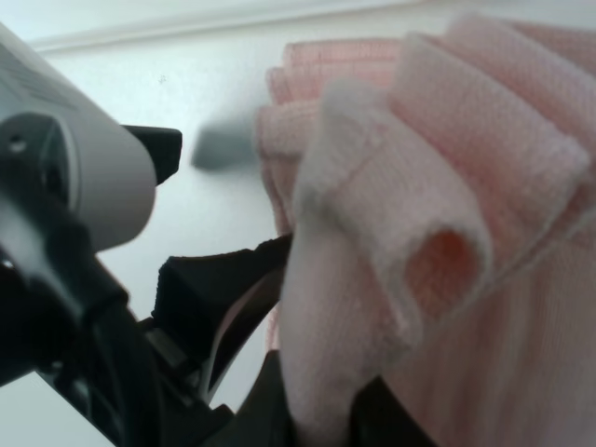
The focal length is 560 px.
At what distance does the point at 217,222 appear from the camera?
249mm

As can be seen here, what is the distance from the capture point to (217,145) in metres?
0.238

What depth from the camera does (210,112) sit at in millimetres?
235

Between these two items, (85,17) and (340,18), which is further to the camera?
(85,17)

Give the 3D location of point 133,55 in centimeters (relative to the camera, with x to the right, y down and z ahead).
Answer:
(-7.4, -7.9, 25.9)

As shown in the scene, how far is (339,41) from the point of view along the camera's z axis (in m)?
0.185

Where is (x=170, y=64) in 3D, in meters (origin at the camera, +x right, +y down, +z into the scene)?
(-0.054, -0.071, 0.245)

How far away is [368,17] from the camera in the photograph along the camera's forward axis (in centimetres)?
17.7

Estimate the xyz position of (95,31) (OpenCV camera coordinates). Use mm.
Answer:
(-96, -95, 272)

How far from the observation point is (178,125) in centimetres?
25.1

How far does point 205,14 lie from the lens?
0.222m

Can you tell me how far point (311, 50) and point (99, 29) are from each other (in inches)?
5.22

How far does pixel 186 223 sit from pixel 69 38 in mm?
116

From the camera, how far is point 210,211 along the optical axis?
0.822 feet

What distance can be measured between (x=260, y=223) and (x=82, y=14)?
0.142 m

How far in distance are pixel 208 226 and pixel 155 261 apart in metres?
0.051

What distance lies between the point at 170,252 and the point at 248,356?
64mm

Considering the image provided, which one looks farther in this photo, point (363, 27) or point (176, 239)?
point (176, 239)

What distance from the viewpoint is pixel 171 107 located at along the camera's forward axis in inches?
9.89

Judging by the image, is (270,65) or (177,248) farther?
(177,248)
